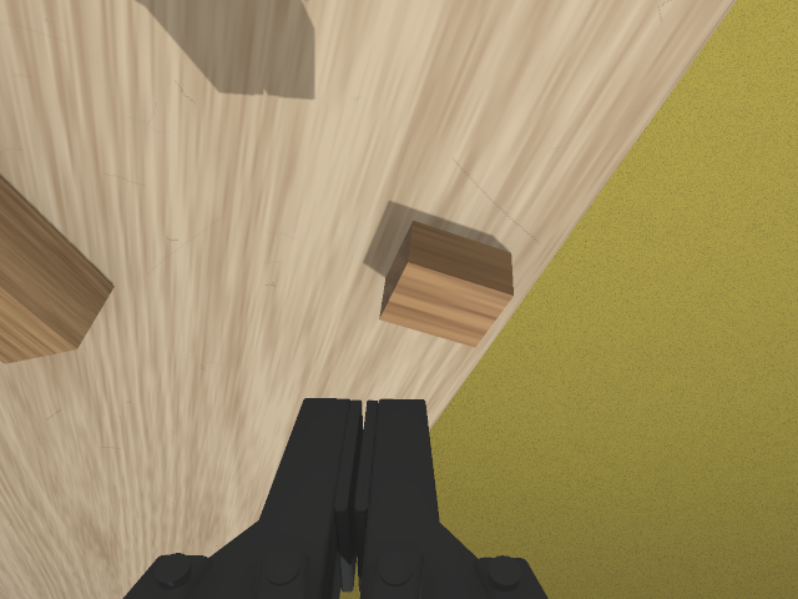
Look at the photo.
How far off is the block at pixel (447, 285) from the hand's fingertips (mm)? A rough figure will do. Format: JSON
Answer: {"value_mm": 75}
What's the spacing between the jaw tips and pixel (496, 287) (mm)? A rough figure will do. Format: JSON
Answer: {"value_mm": 81}
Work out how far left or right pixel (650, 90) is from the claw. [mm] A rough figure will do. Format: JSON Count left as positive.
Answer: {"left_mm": -73}
